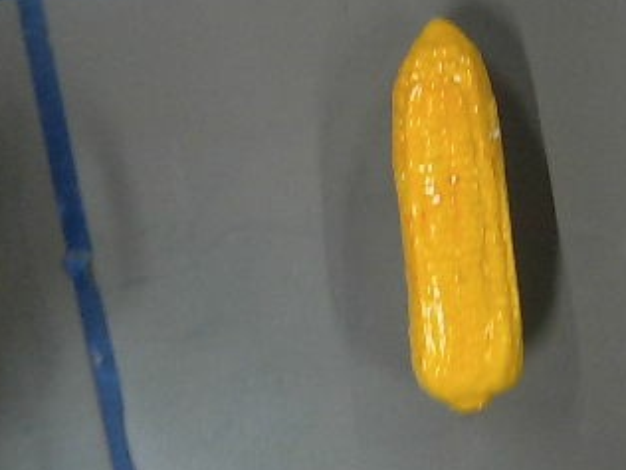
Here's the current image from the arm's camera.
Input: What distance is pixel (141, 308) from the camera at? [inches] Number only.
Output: 14.4
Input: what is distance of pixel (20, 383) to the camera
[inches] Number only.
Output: 14.8
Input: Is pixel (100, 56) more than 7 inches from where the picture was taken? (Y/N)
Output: Y
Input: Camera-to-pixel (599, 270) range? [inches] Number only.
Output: 13.5
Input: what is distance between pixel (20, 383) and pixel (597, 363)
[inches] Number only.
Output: 8.9
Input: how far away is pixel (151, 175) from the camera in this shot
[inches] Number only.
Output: 14.1
